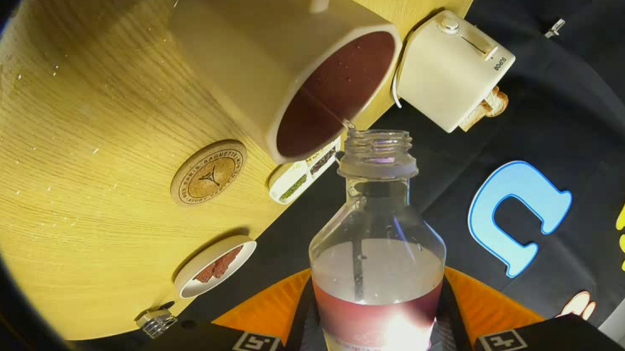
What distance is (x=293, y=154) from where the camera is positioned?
0.457 ft

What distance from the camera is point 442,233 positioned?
0.61m

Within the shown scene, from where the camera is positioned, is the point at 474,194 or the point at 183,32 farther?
the point at 474,194

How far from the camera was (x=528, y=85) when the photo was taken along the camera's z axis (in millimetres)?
624

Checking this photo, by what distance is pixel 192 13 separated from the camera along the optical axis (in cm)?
12.9

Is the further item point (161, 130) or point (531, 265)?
point (531, 265)

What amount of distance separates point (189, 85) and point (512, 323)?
25.7 cm

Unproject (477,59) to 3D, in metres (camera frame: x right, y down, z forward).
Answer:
(0.230, -0.194, 0.315)

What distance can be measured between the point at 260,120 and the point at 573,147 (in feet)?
3.09

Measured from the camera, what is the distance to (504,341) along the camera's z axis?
5.5cm

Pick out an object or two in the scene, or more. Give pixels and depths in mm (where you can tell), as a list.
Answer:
- wooden table (79, 92)
- round cork coaster (208, 173): 276 mm
- small white dish (216, 266)
- cream-coloured box (454, 68): 336 mm
- bottle (376, 278): 97 mm
- cup (291, 63): 100 mm

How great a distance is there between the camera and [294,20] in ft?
0.34

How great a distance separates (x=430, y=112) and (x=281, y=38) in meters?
0.44

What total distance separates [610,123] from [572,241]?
1.788ft

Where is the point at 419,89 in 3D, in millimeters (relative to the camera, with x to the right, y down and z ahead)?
(184, -176, 442)

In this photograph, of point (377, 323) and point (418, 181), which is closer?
point (377, 323)

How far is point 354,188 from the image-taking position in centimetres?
10.7

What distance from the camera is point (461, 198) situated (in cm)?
61.5
